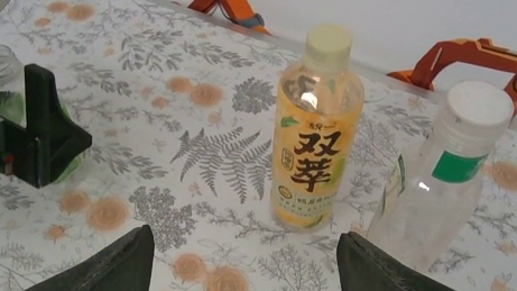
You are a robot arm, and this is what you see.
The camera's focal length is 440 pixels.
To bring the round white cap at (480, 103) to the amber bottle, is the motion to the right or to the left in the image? left
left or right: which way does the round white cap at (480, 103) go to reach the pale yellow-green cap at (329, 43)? left
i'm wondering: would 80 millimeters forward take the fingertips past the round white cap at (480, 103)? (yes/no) no
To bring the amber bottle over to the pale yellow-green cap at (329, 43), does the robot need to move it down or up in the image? up
